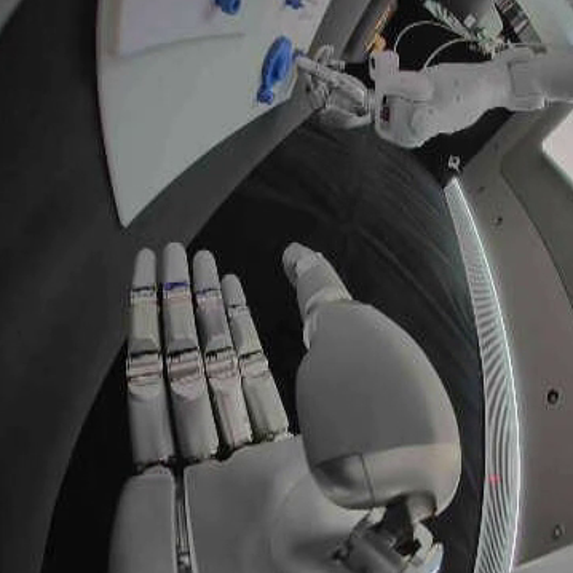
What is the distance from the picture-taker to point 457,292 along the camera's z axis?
1.362 meters

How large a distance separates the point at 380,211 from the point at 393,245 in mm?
211

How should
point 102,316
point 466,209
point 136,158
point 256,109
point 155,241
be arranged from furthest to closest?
point 466,209
point 256,109
point 155,241
point 102,316
point 136,158

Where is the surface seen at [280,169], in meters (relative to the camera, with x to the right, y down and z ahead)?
(-0.034, -0.472, 1.034)

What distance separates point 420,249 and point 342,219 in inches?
27.54

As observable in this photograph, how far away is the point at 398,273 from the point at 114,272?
3.953 feet

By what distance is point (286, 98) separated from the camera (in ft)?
1.223

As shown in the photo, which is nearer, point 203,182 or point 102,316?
point 102,316

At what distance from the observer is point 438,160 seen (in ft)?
7.810

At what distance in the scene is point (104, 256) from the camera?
5.75 inches

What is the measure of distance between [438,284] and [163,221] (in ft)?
5.127

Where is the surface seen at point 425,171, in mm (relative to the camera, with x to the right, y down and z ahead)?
(1729, -1207, 2257)

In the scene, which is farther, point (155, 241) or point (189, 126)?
point (155, 241)

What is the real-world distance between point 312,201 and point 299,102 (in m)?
0.545

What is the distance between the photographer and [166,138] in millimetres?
150

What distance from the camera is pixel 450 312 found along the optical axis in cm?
120.8

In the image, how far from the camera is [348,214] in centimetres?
110.6

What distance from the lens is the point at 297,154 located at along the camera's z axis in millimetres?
1155

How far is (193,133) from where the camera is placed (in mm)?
183

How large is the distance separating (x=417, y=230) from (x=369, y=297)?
87.5 cm

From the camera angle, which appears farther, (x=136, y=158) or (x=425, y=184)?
(x=425, y=184)

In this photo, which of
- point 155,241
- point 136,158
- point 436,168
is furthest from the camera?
point 436,168

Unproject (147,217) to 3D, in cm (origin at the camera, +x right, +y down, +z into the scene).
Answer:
(-13.9, -5.8, 18.9)
